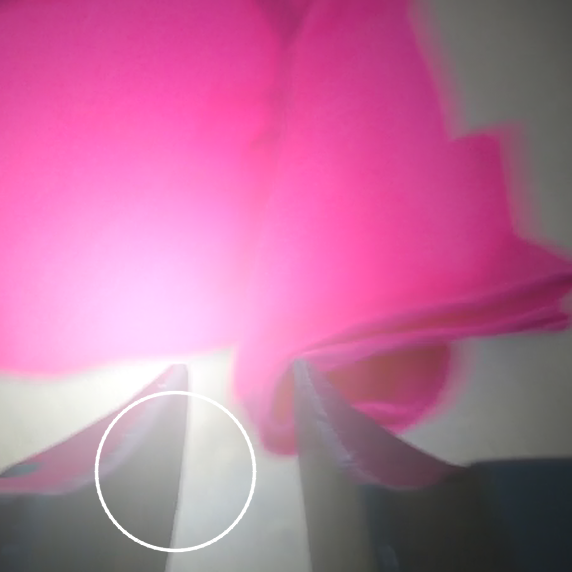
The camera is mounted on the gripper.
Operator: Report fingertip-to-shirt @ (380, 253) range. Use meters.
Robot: around 0.085 m
